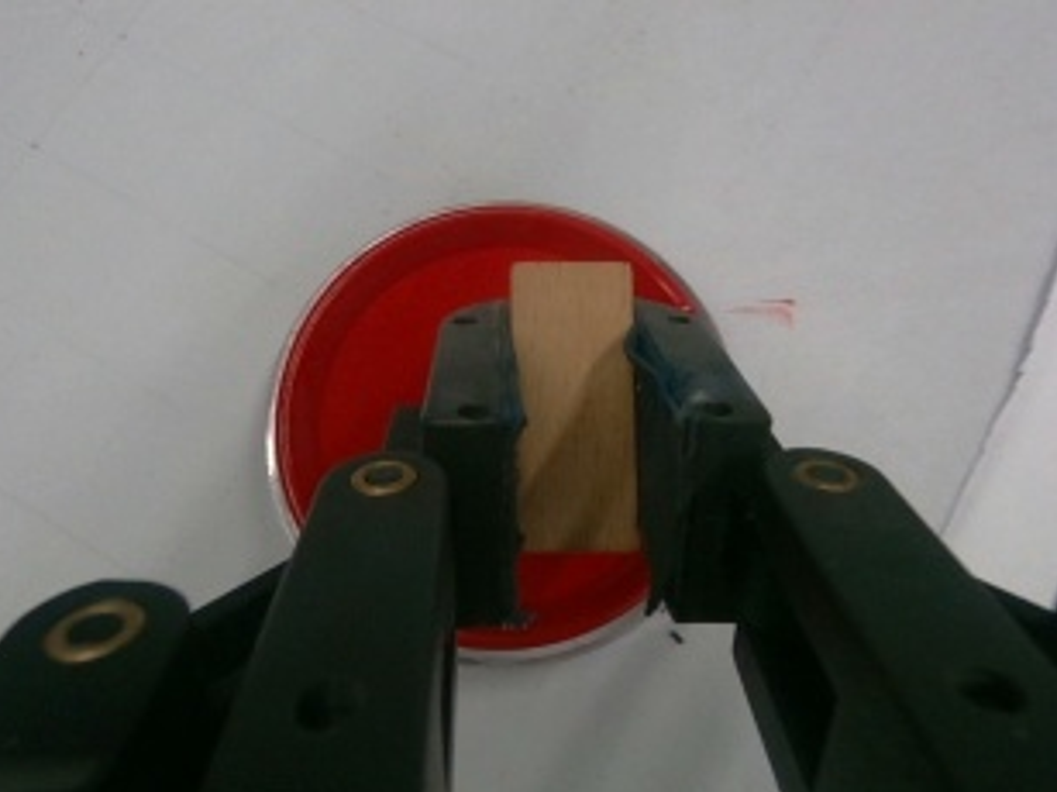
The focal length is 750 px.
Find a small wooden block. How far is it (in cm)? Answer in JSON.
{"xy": [569, 297], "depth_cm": 10.3}
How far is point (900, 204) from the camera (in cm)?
14.7
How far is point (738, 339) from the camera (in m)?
0.142
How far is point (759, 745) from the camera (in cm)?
12.7
